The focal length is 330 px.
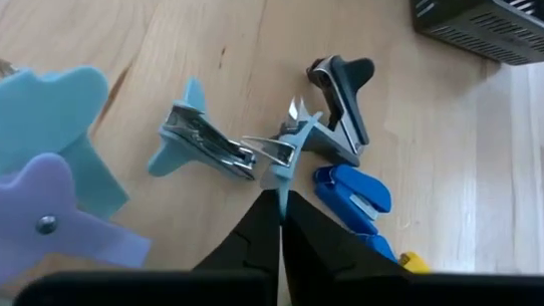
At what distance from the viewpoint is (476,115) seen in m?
0.254

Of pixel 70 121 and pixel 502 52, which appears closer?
pixel 70 121

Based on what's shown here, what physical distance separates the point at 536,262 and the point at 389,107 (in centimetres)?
18.3

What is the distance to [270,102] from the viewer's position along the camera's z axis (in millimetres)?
159

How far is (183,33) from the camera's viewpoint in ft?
0.462

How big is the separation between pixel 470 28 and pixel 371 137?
101 millimetres

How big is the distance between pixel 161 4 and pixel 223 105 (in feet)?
0.168

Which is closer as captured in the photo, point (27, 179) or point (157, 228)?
point (27, 179)

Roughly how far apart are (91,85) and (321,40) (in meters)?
0.135

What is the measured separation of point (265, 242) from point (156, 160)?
0.227 ft

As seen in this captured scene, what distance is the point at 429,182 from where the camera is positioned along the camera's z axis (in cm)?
21.2

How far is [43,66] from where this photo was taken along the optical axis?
0.363 feet

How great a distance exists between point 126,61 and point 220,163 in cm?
5.5

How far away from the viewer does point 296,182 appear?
159 millimetres

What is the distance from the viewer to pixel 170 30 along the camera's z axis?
0.138m

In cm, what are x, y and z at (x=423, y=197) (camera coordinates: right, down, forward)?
(9.3, 2.7, 20.7)

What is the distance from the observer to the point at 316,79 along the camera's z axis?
0.540 feet

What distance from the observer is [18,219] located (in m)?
0.072

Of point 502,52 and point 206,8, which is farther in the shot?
point 502,52

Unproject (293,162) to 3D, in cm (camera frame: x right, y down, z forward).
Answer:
(0.8, 0.3, 12.3)

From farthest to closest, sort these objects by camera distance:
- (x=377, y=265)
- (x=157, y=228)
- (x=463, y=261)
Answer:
(x=463, y=261), (x=157, y=228), (x=377, y=265)

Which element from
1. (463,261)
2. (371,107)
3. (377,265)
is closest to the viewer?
(377,265)

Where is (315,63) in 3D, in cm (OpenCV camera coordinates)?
(2.1, -4.3, 15.7)
